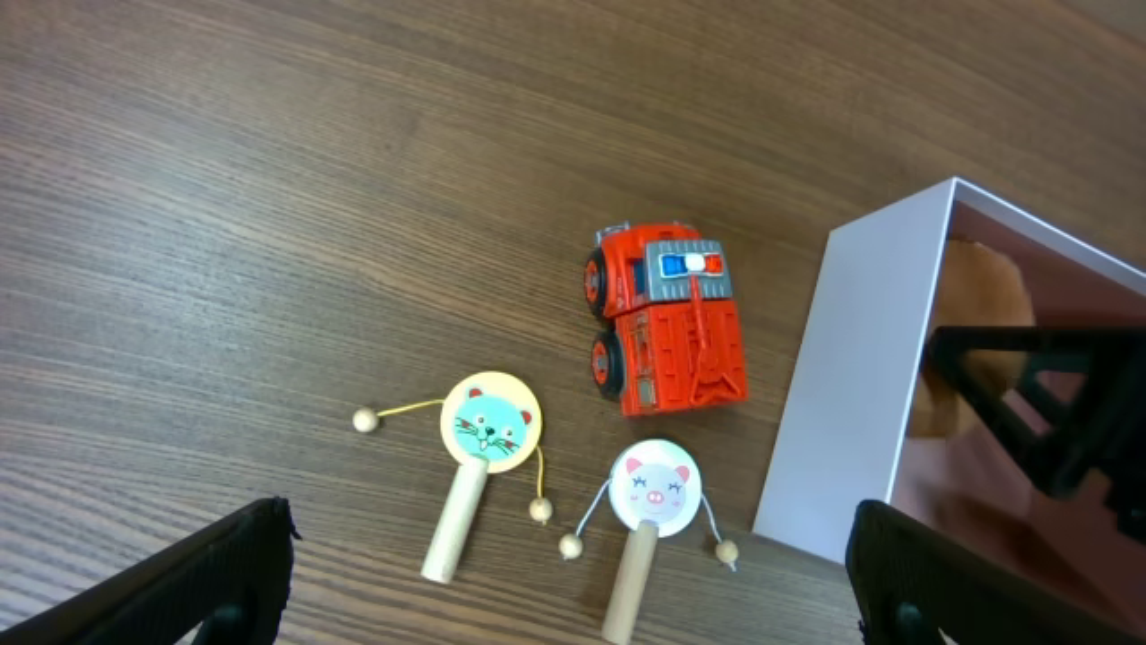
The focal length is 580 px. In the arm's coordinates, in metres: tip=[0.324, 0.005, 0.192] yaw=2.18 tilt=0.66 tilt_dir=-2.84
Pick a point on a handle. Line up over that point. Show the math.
Handle: at (452, 531)
Where the gripper would land: (476, 458)
Offset right in the picture ≈ -0.011 m
Offset up in the picture ≈ -0.033 m
Picture right, in the arm's axes = (cos(yaw), sin(yaw)) = (cos(2.18), sin(2.18)) = (-0.572, 0.820)
Picture up, in the arm's axes = (-sin(yaw), cos(yaw)) = (-0.820, -0.572)
Move = offset right × picture right + offset up × picture up = -0.011 × (-0.572, 0.820) + (-0.033) × (-0.820, -0.572) = (0.033, 0.010) m
New position = tip + move = (0.324, 0.005) + (0.033, 0.010) = (0.357, 0.015) m
Distance to move = √(0.033² + 0.010²) = 0.034 m
Lined up to begin with (within 0.02 m)? 0.034 ≥ 0.02, so no
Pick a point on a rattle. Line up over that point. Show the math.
Rattle: at (491, 411)
Where the gripper would land: (476, 458)
Offset right in the picture ≈ 0.007 m
Offset up in the picture ≈ 0.023 m
Picture right, in the arm's axes = (cos(yaw), sin(yaw)) = (cos(2.18), sin(2.18)) = (-0.572, 0.820)
Picture up, in the arm's axes = (-sin(yaw), cos(yaw)) = (-0.820, -0.572)
Move = offset right × picture right + offset up × picture up = 0.007 × (-0.572, 0.820) + 0.023 × (-0.820, -0.572) = (-0.023, -0.007) m
New position = tip + move = (0.324, 0.005) + (-0.023, -0.007) = (0.301, -0.002) m
Distance to move = √((-0.023)² + (-0.007)²) = 0.024 m
Lined up to begin with (within 0.02 m)? 0.024 ≥ 0.02, so no
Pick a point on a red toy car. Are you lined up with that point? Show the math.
Red toy car: at (667, 361)
Where the gripper would land: (476, 458)
Offset right in the picture ≈ 0.076 m
Offset up in the picture ≈ 0.044 m
Picture right, in the arm's axes = (cos(yaw), sin(yaw)) = (cos(2.18), sin(2.18)) = (-0.572, 0.820)
Picture up, in the arm's axes = (-sin(yaw), cos(yaw)) = (-0.820, -0.572)
Move = offset right × picture right + offset up × picture up = 0.076 × (-0.572, 0.820) + 0.044 × (-0.820, -0.572) = (-0.080, 0.037) m
New position = tip + move = (0.324, 0.005) + (-0.080, 0.037) = (0.244, 0.042) m
Distance to move = √((-0.080)² + 0.037²) = 0.088 m
Lined up (within 0.02 m)? 0.088 ≥ 0.02, so no
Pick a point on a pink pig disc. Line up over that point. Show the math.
Pink pig disc: at (654, 490)
Where the gripper would land: (476, 458)
Offset right in the picture ≈ 0.092 m
Offset up in the picture ≈ -0.017 m
Picture right, in the arm's axes = (cos(yaw), sin(yaw)) = (cos(2.18), sin(2.18)) = (-0.572, 0.820)
Picture up, in the arm's axes = (-sin(yaw), cos(yaw)) = (-0.820, -0.572)
Move = offset right × picture right + offset up × picture up = 0.092 × (-0.572, 0.820) + (-0.017) × (-0.820, -0.572) = (-0.039, 0.085) m
New position = tip + move = (0.324, 0.005) + (-0.039, 0.085) = (0.285, 0.090) m
Distance to move = √((-0.039)² + 0.085²) = 0.094 m
Lined up to begin with (within 0.02 m)? 0.094 ≥ 0.02, so no
